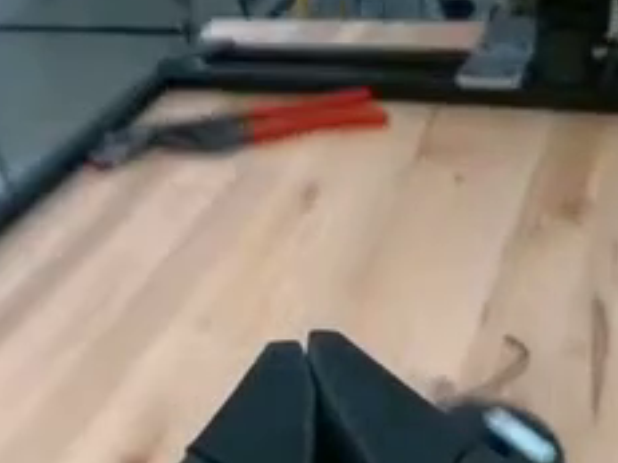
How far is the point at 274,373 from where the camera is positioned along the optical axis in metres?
0.095

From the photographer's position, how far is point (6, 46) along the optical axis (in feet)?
10.537

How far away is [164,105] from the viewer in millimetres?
865

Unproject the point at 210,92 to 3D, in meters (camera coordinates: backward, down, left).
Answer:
(-0.884, -0.142, 0.104)

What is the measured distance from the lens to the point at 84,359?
1.829 ft

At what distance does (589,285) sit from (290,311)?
191 millimetres

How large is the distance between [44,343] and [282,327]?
0.535ft

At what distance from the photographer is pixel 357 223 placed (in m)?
0.658

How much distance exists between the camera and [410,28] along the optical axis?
946 millimetres

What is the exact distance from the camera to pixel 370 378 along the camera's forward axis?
9.4 centimetres

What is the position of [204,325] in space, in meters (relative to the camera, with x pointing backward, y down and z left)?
(-0.574, 0.062, 0.071)

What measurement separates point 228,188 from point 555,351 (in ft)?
1.021

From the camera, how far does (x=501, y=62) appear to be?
0.760m

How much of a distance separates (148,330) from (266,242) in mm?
121

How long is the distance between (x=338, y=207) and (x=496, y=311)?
17.0 cm

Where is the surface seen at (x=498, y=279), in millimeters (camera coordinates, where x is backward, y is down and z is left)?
(-584, 32, -122)

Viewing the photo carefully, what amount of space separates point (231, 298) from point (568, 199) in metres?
0.256

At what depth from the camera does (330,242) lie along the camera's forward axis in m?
0.642
